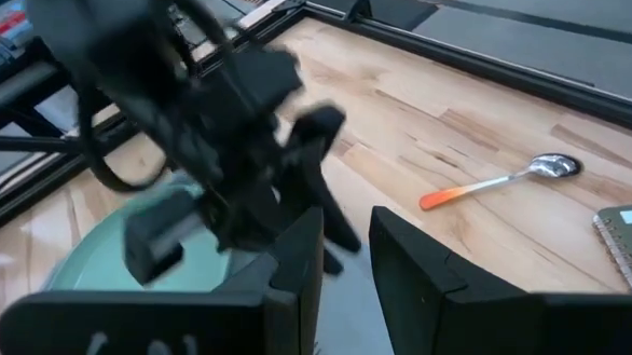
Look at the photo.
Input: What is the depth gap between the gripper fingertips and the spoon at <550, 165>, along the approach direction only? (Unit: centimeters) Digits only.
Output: 24.9
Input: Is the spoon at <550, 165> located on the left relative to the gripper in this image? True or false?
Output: False.
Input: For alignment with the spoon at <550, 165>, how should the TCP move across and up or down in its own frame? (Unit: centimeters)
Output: right 24.2, down 7.7
